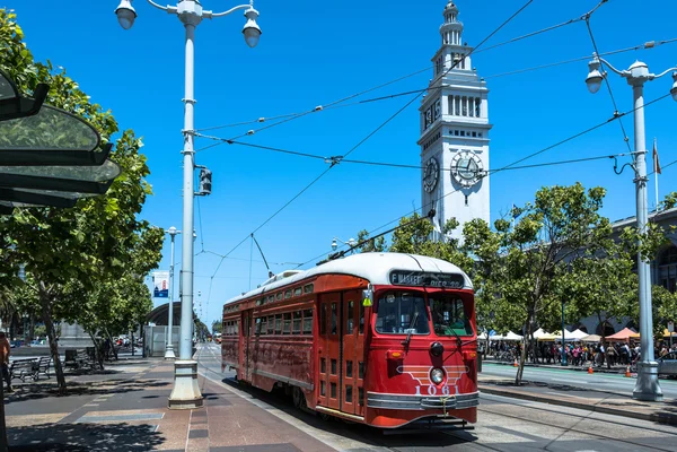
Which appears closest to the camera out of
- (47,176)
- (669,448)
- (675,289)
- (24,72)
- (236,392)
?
(47,176)

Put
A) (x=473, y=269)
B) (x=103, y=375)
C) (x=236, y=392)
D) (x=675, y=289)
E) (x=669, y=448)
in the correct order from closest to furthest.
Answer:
(x=669, y=448) < (x=236, y=392) < (x=103, y=375) < (x=473, y=269) < (x=675, y=289)

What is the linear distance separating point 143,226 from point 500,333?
47.0m

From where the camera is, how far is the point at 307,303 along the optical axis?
1380 cm

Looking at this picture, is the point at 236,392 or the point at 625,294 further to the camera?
the point at 625,294

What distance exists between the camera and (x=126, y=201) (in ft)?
40.5

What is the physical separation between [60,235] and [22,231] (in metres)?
0.51

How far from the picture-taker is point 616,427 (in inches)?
513

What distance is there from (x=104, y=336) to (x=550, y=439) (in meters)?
37.1

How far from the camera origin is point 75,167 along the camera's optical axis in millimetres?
7512

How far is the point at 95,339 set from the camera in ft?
118

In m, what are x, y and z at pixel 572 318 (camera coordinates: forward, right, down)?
(48.59, 17.30, 6.79)

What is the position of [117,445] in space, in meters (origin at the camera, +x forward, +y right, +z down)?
(10.45, -3.50, 3.48)

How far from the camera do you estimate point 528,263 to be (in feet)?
77.8

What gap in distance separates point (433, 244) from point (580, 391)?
65.9 feet

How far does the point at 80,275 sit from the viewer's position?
1091cm

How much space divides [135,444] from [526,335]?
58.2ft

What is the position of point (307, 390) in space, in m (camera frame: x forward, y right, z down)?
(13.32, -0.63, 3.32)

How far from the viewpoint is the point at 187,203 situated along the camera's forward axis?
15844 millimetres

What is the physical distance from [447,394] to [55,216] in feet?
22.4

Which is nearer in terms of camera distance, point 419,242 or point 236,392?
point 236,392

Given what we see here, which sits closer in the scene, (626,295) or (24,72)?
(24,72)

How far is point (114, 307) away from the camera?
34750 mm
